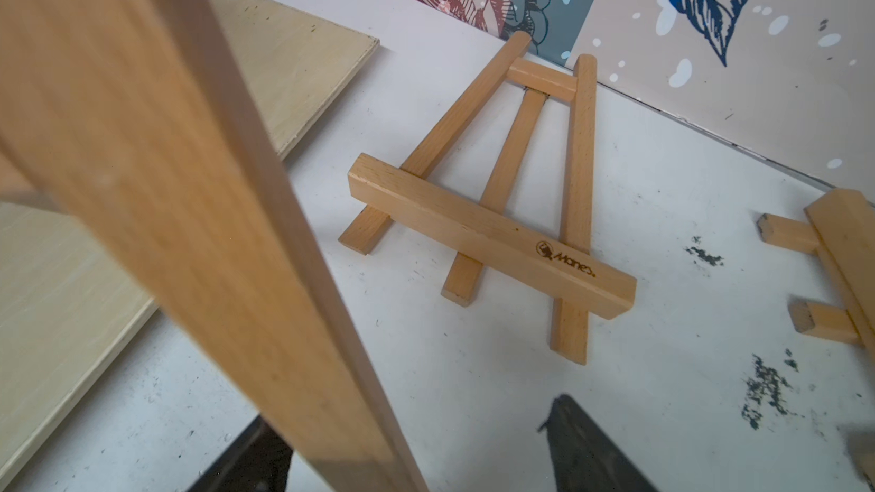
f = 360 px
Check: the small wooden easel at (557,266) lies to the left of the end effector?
Nope
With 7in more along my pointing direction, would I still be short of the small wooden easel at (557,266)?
Nope
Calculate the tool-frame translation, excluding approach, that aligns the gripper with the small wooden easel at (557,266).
3.1in to the right, then 1.4in down
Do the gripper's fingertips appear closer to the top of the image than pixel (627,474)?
Yep
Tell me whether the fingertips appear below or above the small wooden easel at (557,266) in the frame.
Below
